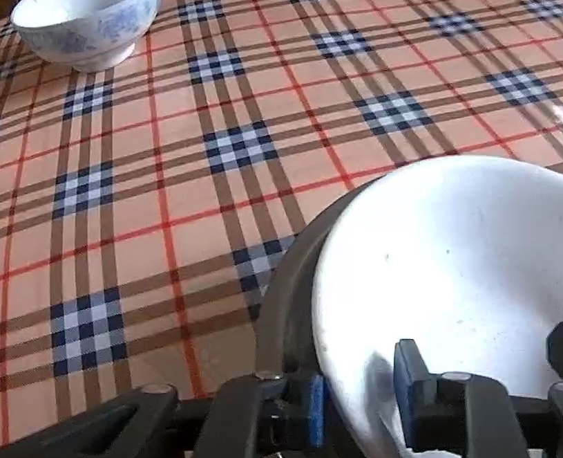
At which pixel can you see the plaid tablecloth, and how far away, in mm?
[296, 94], 341 mm

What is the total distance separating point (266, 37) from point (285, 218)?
0.20m

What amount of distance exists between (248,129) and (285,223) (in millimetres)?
86

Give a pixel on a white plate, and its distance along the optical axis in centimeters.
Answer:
(474,260), 18.5 centimeters

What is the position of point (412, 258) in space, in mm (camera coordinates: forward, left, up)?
(179, -46, -10)

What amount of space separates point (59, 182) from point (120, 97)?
8.7 centimetres

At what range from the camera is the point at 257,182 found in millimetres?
287

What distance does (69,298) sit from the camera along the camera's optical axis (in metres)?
0.25

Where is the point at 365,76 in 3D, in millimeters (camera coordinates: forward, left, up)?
(351, -57, 108)

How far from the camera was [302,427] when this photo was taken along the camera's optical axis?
0.336 ft

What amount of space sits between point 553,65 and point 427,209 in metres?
0.25

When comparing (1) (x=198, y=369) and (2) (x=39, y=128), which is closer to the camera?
(1) (x=198, y=369)

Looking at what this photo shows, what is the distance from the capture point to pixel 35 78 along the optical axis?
40.0cm

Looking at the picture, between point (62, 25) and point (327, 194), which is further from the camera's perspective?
point (62, 25)

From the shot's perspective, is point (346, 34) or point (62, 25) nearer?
point (62, 25)

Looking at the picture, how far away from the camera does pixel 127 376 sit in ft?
0.72

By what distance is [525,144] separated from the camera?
0.29 meters

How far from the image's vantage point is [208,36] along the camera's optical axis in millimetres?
409

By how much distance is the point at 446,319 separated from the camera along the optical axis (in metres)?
0.18
